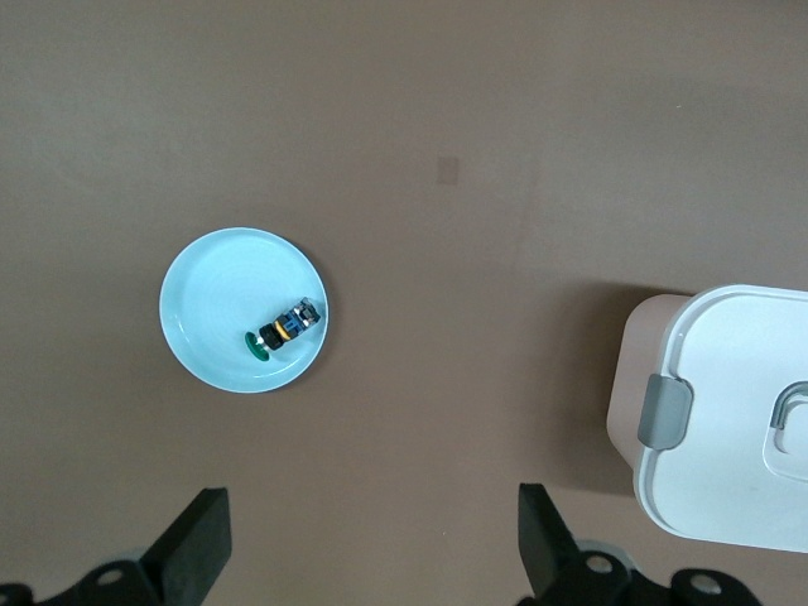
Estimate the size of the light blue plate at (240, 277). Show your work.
Physical size ≈ 18.4 cm
Edge pixels: (159, 309), (327, 309)
Size in pixels = 327 − 159 = 168 px
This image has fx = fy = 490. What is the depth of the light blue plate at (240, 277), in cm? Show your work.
Distance = focal length × physical size / size in pixels = 490 × 18.4 / 168 = 53.7 cm
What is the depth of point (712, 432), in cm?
42.1
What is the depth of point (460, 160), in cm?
53.3
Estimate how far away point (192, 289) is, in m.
0.54
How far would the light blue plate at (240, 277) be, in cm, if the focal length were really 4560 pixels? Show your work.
Distance = focal length × physical size / size in pixels = 4560 × 18.4 / 168 = 499.4 cm
